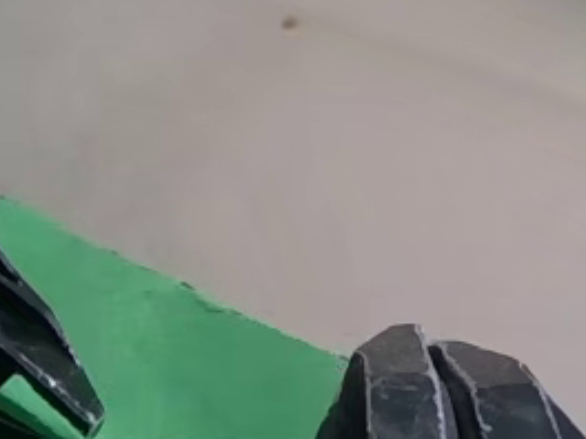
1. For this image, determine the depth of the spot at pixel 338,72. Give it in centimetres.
18.1 centimetres
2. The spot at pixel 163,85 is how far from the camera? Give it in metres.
0.186 metres
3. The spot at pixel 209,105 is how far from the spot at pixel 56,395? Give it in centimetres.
7.6 centimetres
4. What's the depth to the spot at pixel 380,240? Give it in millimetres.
150 millimetres
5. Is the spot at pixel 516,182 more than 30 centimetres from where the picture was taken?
nope
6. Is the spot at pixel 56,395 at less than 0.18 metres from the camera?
yep
